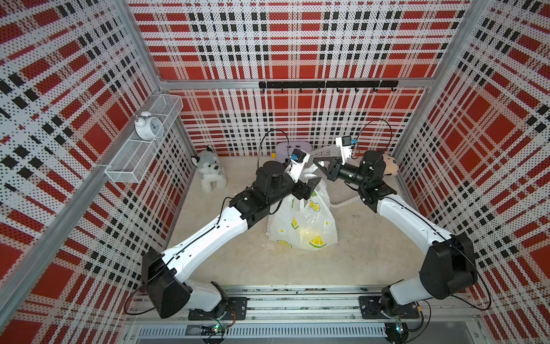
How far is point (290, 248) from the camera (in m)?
0.857
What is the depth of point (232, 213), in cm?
49.7
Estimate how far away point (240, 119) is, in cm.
108.4
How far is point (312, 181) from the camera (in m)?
0.607
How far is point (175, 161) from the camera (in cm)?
105.8
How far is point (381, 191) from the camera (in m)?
0.613
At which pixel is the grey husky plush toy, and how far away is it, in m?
(213, 174), 1.009 m
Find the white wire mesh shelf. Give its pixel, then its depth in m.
(167, 108), 0.919 m
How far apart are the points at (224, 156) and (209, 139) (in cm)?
14.5
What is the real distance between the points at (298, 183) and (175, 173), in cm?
75.8
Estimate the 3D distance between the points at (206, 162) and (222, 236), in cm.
58.0
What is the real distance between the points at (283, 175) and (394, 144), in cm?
94.6
